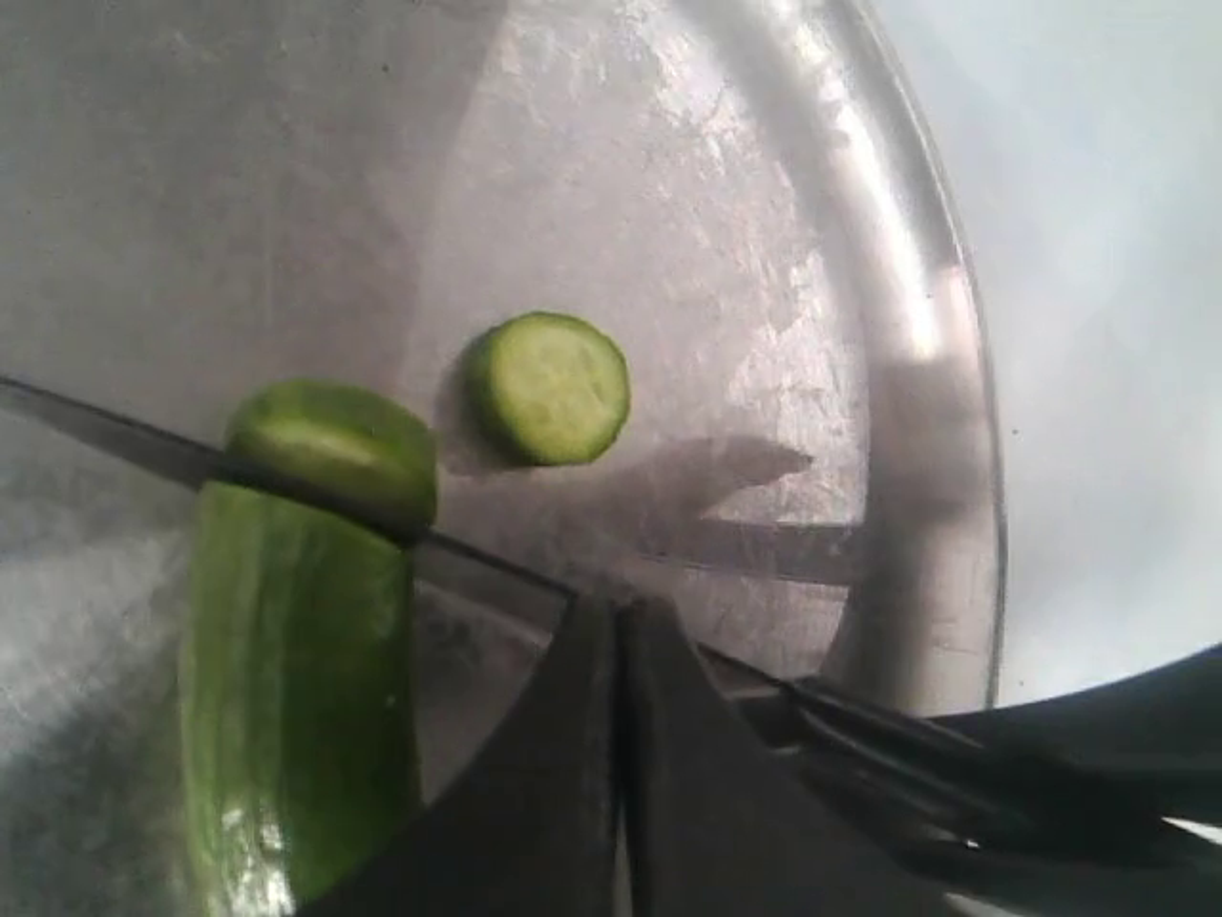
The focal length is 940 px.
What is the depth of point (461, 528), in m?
0.121
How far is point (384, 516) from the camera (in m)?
0.102
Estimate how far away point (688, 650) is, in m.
0.099
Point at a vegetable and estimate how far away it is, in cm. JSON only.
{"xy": [294, 679], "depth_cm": 9.2}
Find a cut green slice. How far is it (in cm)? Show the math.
Location: (548, 377)
Edges: (472, 388), (629, 388)
Span in the image = 629 - 472 = 157 px
True span: about 2.1 cm
Depth = focal length * true span / span in the image = 940 * 2.1 / 157 = 12.6 cm
